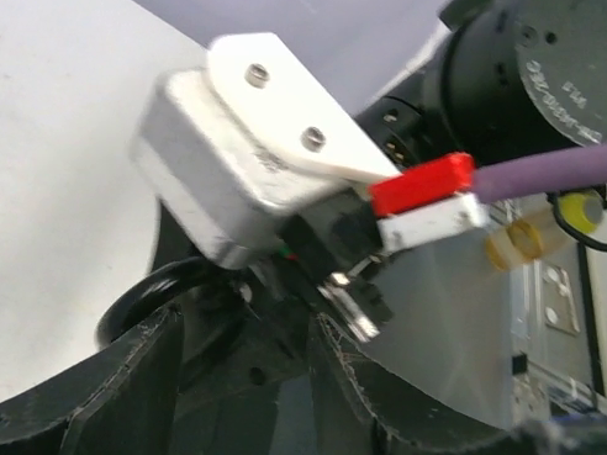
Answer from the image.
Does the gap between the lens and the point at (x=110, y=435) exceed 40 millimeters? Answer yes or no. Yes
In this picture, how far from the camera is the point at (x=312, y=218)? 111 millimeters
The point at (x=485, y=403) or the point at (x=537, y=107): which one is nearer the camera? The point at (x=537, y=107)
